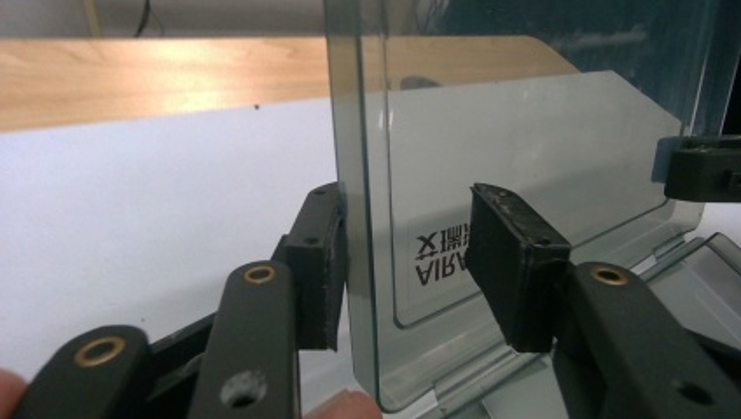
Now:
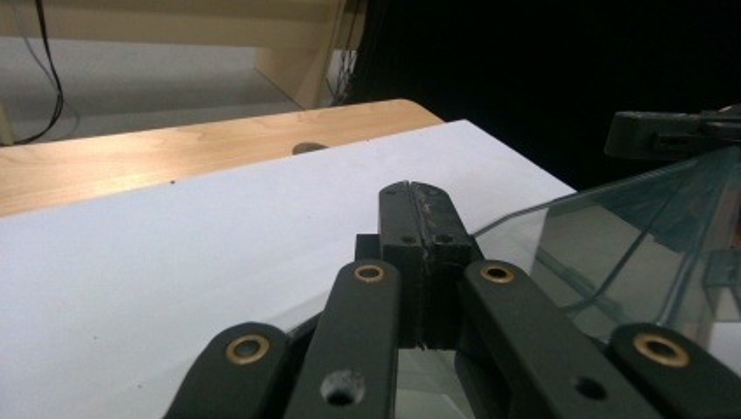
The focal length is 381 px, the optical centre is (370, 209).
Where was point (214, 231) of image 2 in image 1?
[305, 181]
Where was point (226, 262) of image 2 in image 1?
hidden
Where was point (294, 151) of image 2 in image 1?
[402, 85]
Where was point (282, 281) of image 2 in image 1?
hidden
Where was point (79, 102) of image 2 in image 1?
[165, 14]
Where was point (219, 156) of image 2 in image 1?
[311, 80]
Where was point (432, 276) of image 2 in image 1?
on the gripper
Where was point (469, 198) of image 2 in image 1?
hidden
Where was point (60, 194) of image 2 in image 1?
[123, 106]
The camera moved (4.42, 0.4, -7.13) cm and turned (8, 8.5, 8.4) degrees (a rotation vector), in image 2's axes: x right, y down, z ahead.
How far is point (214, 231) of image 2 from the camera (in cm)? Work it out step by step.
Match in image 1: (305, 181)
Lens distortion: small
Corrected for the turn = (305, 181) rotated by (-8, -8.5, -8.4) degrees = (245, 249)
Shift in x = 245 - 214 = 31 px
Pixels from centre = 245 - 370 = -125 px
Depth = (focal length * move right - pixels from centre * move ahead) / shift = (381 * 4.42 - (-125) * (-7.13)) / 31 = (1684.02 - 891.25) / 31 = 792.77 / 31 = 25.6 cm
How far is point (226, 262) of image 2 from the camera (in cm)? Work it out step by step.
Match in image 1: hidden, so can't triangulate
Depth: about 23.1 cm
